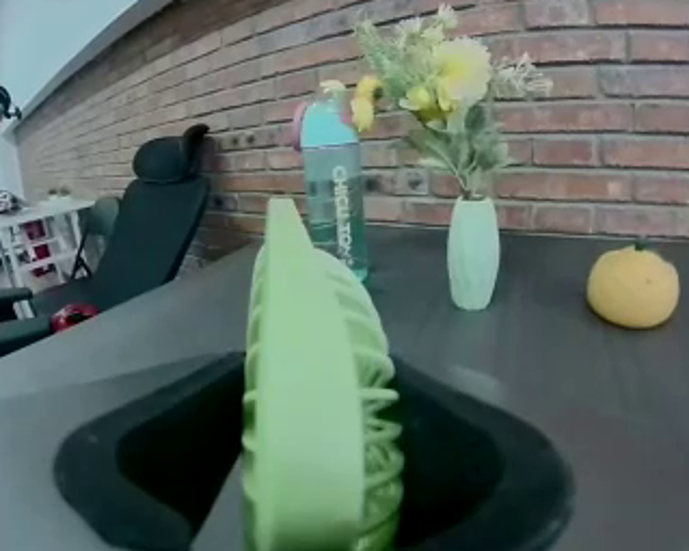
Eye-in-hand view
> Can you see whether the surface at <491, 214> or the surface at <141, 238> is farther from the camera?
The surface at <141, 238>
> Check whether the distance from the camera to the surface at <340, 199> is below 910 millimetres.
Yes
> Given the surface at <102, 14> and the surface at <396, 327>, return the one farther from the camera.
The surface at <102, 14>
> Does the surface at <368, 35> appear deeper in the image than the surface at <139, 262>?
No
